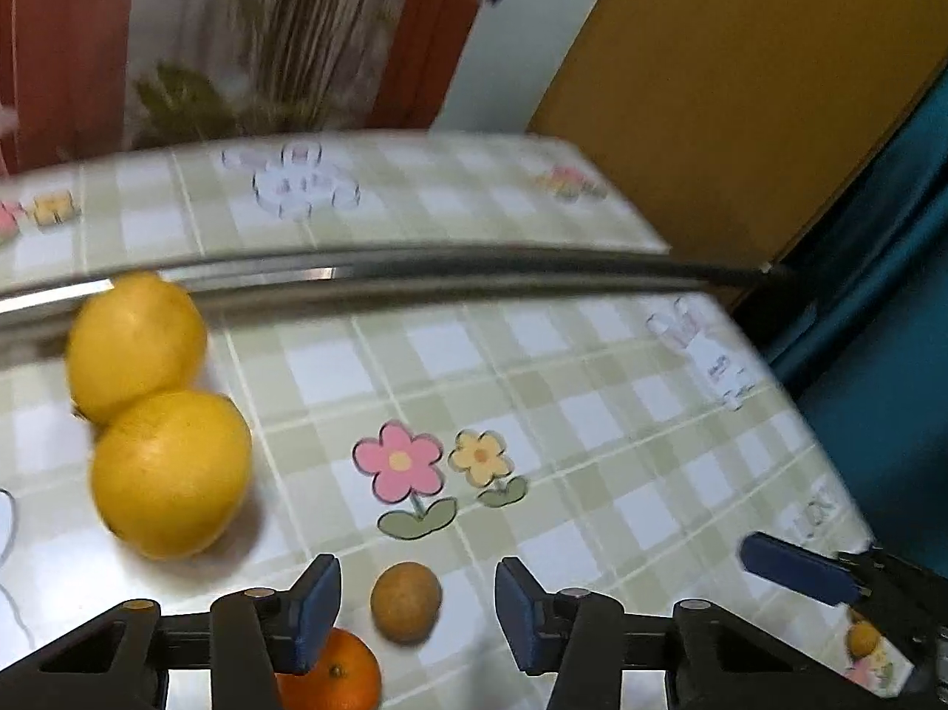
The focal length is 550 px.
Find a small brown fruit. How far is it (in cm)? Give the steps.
Position in the image: (406, 593)
Edges: (392, 641), (418, 563)
Apparent size = sqrt((418 - 392)**2 + (641 - 563)**2) = 82 px
Real size ~ 2.7 cm
Depth = focal length * real size / apparent size = 550 * 2.7 / 82 = 18.1 cm
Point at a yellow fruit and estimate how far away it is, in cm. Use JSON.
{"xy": [172, 463], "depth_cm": 14.6}
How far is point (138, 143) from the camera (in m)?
0.439
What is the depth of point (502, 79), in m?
0.821
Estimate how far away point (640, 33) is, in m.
0.374
